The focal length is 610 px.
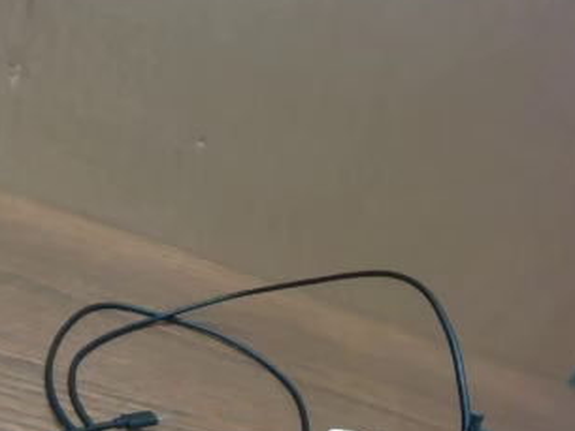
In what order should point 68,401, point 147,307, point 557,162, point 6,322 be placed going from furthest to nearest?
point 557,162 → point 147,307 → point 6,322 → point 68,401

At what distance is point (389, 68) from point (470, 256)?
0.21 meters

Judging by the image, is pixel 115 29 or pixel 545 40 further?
pixel 545 40

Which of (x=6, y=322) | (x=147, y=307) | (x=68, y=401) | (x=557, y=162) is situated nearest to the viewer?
(x=68, y=401)

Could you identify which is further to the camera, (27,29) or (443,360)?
(443,360)

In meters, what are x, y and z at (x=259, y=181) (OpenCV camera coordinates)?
(-0.030, -0.034, 0.624)

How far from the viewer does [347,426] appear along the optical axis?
472mm

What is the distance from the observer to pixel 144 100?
1.917ft

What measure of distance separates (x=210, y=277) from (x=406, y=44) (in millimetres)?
283

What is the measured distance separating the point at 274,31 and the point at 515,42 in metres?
0.22

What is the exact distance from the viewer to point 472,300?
0.70m

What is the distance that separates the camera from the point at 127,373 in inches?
16.17

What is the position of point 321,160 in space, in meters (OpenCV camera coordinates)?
(0.030, -0.053, 0.626)

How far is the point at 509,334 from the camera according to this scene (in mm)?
715

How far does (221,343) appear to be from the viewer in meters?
0.50

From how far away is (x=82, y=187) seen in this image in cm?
60.3

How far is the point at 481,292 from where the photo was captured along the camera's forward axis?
2.276 ft

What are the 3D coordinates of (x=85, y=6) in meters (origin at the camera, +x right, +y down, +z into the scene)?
(-0.186, -0.195, 0.551)

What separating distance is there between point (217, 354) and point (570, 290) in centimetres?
41.0

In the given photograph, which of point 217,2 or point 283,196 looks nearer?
point 217,2

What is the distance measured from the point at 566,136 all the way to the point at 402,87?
164 millimetres

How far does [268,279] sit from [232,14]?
269mm

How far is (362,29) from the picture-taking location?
1.939 feet
